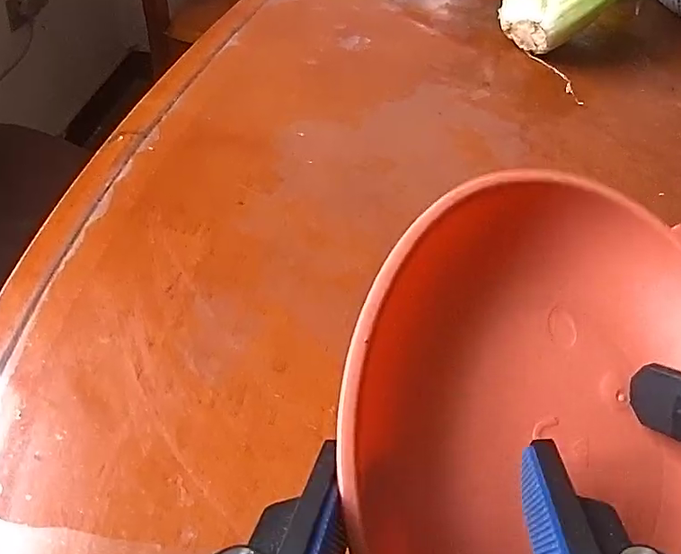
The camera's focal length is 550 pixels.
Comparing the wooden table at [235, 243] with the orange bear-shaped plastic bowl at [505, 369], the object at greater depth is the wooden table.
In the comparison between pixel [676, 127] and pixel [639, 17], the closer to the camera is pixel [676, 127].
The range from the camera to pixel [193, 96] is 25 cm.
